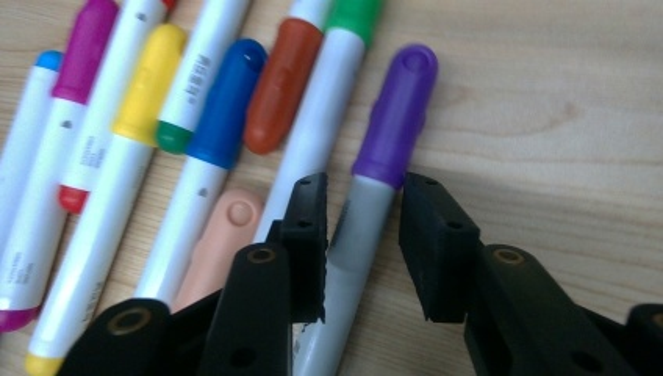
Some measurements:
Q: Need to know how much deeper the point at (523, 107) is than the point at (430, 218). Measure in centimeters. Digits only.
A: 3.7
Q: Need to know how much deeper the point at (28, 119) is than the point at (385, 220). Measure in centimeters. Digits only.
A: 3.7
Q: Need to know how much deeper the point at (521, 71) is than the point at (299, 259). Measure in centimeters. Digits only.
A: 4.3
Q: Checking: how far is the point at (385, 220) from the point at (299, 259) in centimeters? Digits only.
A: 3.6
Q: how far the point at (587, 260) from the point at (521, 71)
Measure in centimeters. Digits only.
A: 6.4
